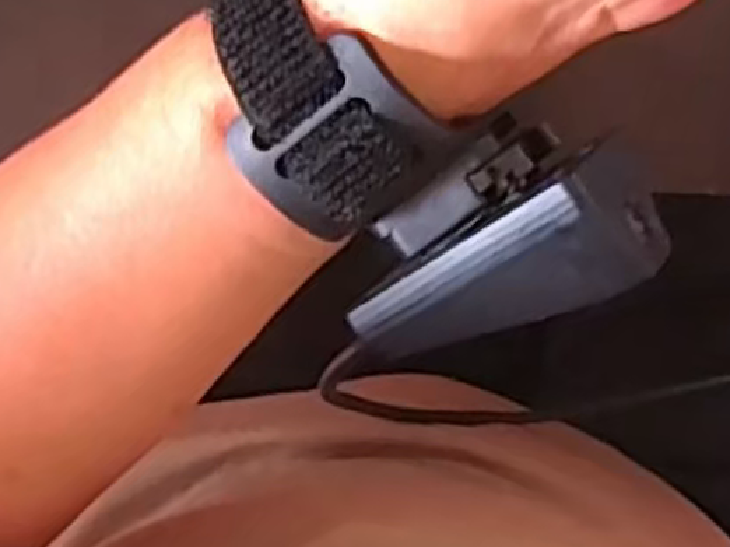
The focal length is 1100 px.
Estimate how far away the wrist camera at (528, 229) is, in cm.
24.7
